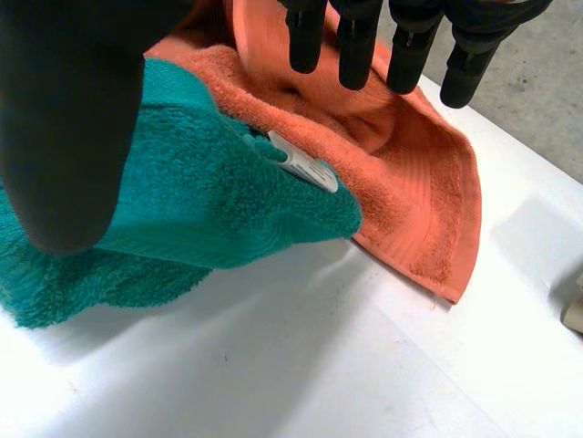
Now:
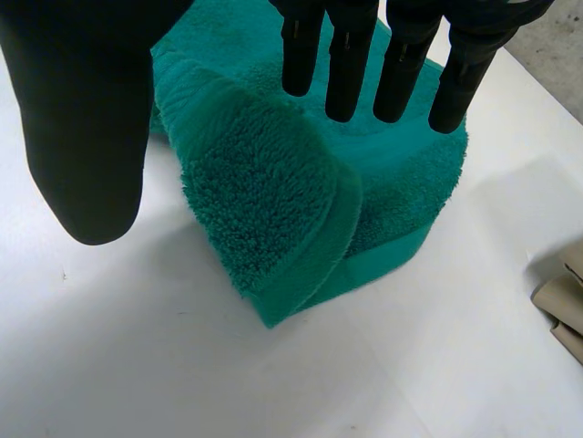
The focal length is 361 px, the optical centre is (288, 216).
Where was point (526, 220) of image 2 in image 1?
[535, 253]
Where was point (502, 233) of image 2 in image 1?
[521, 268]
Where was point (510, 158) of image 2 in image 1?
[506, 202]
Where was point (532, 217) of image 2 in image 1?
[539, 250]
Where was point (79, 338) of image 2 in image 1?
[251, 406]
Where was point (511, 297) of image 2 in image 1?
[545, 322]
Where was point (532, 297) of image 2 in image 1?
[562, 321]
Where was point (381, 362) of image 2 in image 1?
[466, 393]
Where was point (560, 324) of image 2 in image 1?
out of view
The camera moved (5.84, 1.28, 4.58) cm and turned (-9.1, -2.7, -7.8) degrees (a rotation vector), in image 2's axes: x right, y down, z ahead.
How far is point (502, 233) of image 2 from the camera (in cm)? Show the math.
Same point in image 1: (521, 268)
Lens distortion: small
Without the rotation = (521, 268) rotated by (9.1, 2.7, 7.8) degrees = (536, 244)
Shift in x = 536 - 502 = 34 px
Pixels from centre = 536 - 288 = 248 px
Depth = (focal length · move right - pixels from centre · move ahead) / shift = (361 · 5.84 - 248 · 4.58) / 34 = (2108.24 - 1135.84) / 34 = 972.4 / 34 = 28.6 cm
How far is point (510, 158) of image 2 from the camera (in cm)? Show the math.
Same point in image 1: (506, 202)
Lens distortion: small
Without the rotation = (506, 202) rotated by (9.1, 2.7, 7.8) degrees = (537, 175)
Shift in x = 537 - 510 = 27 px
Pixels from centre = 537 - 288 = 249 px
Depth = (focal length · move right - pixels from centre · move ahead) / shift = (361 · 5.84 - 249 · 4.58) / 27 = (2108.24 - 1140.42) / 27 = 967.82 / 27 = 35.8 cm
